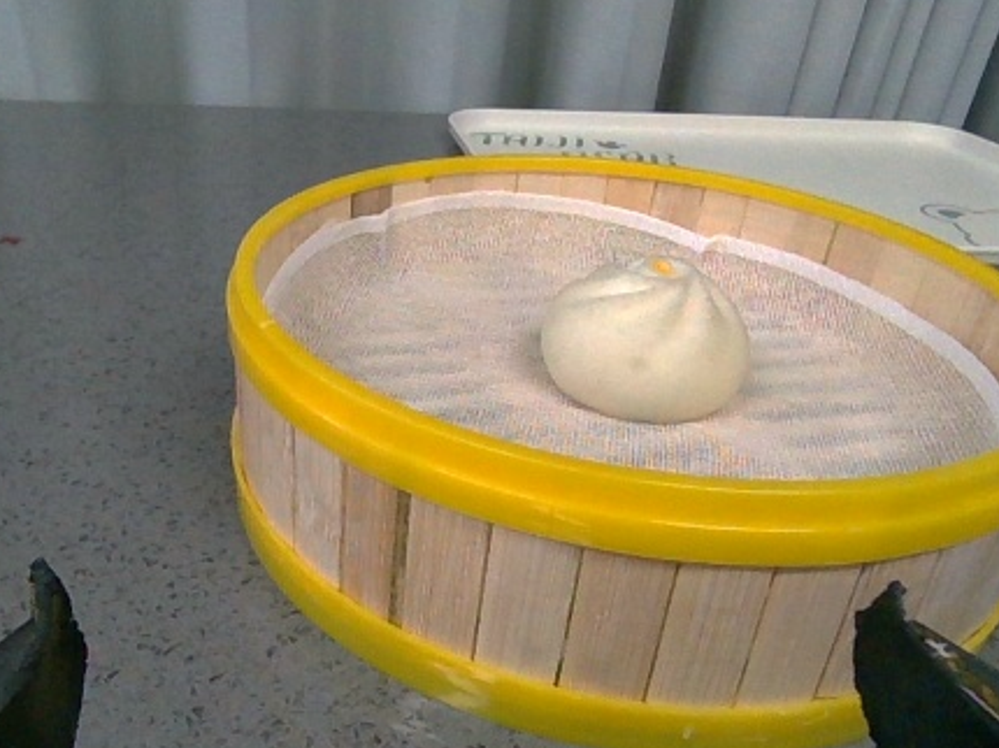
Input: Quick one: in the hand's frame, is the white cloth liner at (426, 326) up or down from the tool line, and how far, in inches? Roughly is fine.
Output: down: 2 inches
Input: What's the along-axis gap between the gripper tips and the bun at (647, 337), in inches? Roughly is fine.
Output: approximately 6 inches
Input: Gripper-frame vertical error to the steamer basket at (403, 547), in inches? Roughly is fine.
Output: down: 2 inches
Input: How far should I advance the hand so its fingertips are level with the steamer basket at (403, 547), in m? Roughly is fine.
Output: approximately 0.08 metres
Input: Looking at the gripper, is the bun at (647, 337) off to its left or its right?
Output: right
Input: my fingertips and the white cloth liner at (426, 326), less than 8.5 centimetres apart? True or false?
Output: false
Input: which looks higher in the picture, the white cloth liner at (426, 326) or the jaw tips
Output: the white cloth liner at (426, 326)
